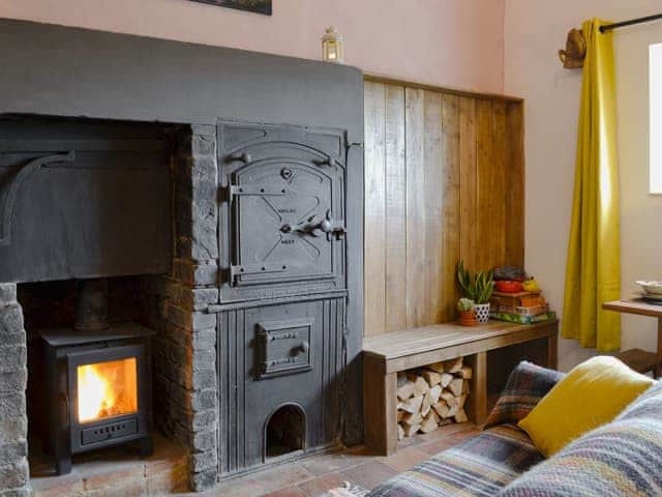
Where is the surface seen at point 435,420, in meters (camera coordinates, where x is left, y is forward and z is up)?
(-0.57, 3.54, -0.93)

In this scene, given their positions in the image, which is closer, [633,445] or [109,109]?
[633,445]

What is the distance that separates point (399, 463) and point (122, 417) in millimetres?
1285

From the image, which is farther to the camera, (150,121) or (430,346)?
(430,346)

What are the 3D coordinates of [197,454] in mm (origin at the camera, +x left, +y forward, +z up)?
(569, 2779, -872)

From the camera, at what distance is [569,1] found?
12.7 feet

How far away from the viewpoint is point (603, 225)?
3.59 metres

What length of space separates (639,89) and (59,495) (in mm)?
3444

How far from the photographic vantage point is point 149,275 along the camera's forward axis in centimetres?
312

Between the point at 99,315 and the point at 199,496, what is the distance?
2.88ft

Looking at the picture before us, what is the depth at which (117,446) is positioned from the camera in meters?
2.87

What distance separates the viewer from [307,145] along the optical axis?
304cm

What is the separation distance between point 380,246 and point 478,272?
2.70 feet

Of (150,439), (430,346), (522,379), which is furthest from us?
(430,346)

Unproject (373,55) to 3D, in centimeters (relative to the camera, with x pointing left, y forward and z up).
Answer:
(-23, 355, 105)

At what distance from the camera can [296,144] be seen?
3006mm

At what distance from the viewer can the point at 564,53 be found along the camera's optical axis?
3.79 meters

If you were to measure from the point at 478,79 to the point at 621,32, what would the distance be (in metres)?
0.82

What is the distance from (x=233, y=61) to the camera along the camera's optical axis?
2.79 m

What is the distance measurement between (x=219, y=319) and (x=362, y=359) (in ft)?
2.70

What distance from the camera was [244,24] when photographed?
3.10 meters

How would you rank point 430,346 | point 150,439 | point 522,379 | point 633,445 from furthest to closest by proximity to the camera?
point 430,346 → point 150,439 → point 522,379 → point 633,445

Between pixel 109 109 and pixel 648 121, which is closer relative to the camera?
pixel 109 109
